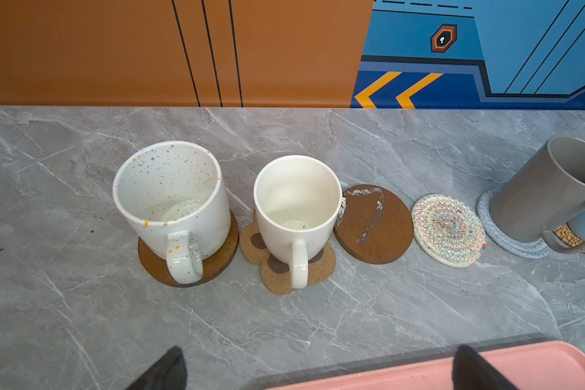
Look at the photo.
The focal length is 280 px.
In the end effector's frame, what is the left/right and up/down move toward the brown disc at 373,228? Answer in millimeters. Move 73 mm to the right and 102 mm down.
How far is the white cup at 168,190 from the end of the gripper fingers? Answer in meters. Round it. roughly 0.28 m
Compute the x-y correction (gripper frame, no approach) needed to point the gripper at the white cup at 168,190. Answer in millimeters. The sideways and vertical offset from the gripper's axis to the white cup at 168,190 is 166 mm to the left and 40 mm down.
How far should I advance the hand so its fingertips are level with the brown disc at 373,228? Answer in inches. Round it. 10 in or so.
